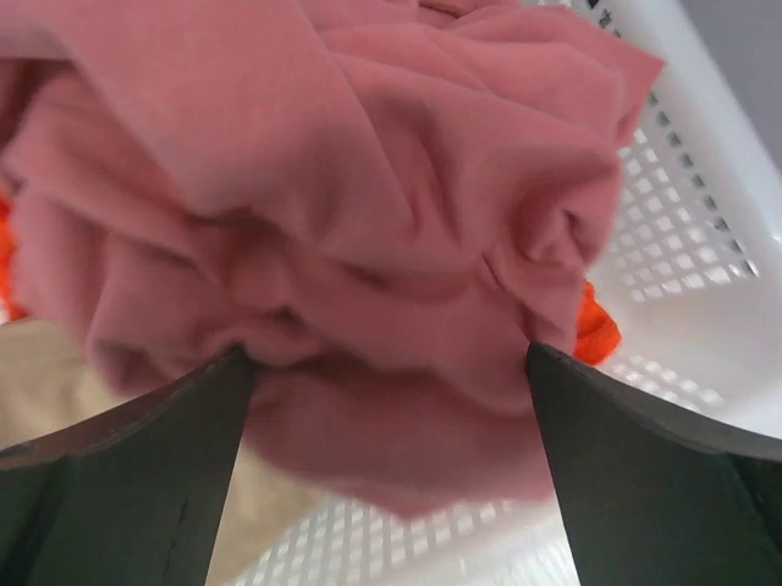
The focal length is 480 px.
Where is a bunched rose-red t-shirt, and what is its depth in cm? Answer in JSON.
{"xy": [368, 183], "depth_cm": 11.6}
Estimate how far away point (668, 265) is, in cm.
22.5
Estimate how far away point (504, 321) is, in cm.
14.2
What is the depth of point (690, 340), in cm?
22.2
